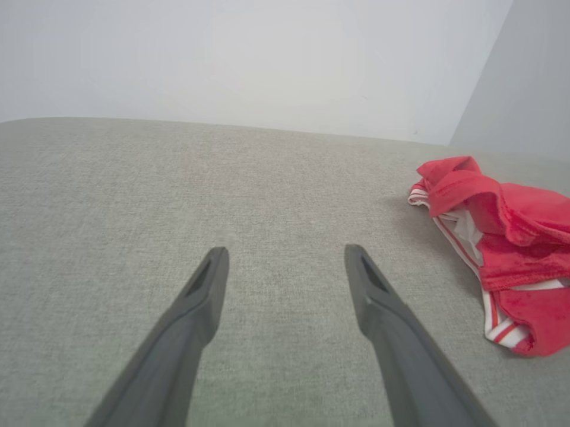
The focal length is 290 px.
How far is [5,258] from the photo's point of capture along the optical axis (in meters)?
0.207

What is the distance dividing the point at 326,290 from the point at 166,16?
57.2 cm

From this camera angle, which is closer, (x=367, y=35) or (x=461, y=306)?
(x=461, y=306)

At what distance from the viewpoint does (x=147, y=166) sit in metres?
0.311

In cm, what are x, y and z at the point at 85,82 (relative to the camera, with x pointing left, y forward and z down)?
(39.3, 55.0, -26.0)

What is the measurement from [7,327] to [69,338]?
4.1 cm

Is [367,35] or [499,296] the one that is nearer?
[499,296]

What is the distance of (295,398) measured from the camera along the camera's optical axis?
16.2 centimetres

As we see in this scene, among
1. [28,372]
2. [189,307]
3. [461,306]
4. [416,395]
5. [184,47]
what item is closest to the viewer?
[416,395]

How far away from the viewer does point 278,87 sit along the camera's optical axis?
0.606 meters

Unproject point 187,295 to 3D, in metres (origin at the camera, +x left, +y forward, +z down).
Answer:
(0.027, 0.082, 0.023)

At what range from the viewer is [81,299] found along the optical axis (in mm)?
189

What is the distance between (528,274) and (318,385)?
164mm

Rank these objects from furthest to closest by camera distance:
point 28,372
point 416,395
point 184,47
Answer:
point 184,47 > point 28,372 > point 416,395

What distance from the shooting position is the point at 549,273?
0.189 metres

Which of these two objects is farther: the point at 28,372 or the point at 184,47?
the point at 184,47

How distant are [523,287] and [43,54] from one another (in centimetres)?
78.6

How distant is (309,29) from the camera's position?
1.802 feet

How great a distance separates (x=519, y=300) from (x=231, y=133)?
0.373 metres

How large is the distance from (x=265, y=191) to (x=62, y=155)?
24.0 centimetres

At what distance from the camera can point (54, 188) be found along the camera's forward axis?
0.891 ft

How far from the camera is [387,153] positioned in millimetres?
400

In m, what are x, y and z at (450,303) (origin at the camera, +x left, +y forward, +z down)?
(-0.123, 0.212, 0.067)
